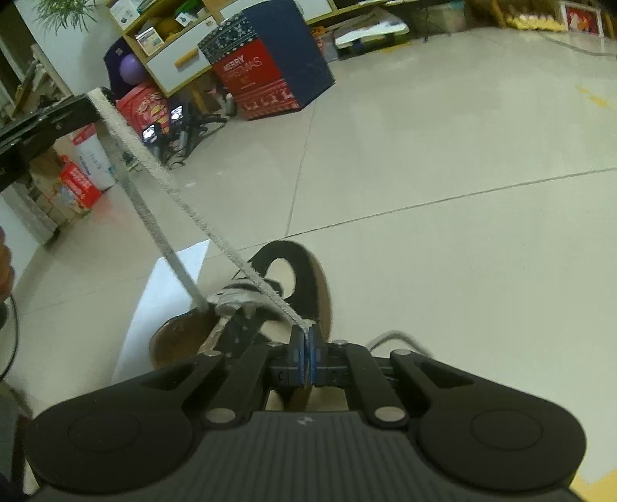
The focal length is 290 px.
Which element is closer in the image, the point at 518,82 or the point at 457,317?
the point at 457,317

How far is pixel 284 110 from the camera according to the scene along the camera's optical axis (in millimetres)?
655

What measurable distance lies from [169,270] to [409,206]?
36.4 cm

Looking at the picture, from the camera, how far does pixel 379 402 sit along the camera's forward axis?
58mm

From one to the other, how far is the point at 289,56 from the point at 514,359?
71.4 cm

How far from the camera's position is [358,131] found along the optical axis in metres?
0.444

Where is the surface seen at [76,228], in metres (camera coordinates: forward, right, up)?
(1.254, -1.306, 0.188)

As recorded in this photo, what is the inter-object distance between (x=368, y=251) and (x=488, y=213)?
131mm

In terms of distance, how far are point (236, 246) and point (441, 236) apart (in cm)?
25.8

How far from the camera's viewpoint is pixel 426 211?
0.906ft

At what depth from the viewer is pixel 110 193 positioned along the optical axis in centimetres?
125.3

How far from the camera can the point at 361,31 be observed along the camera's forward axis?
2.524ft

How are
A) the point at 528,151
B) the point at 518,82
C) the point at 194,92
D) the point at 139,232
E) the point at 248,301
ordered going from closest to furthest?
the point at 248,301 < the point at 528,151 < the point at 518,82 < the point at 139,232 < the point at 194,92

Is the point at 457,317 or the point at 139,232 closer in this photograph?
the point at 457,317

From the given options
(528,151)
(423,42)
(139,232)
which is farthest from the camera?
(423,42)

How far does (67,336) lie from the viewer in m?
0.485

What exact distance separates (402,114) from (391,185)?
19.9cm

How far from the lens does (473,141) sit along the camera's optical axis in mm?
310

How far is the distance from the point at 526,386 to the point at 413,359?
0.144 m

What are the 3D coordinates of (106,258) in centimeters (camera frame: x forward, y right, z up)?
(62.8, -52.1, 0.8)

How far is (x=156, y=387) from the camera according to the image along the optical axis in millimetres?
60

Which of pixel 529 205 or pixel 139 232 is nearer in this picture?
pixel 529 205

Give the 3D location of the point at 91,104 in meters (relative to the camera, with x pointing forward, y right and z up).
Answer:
(0.113, -0.123, 0.091)
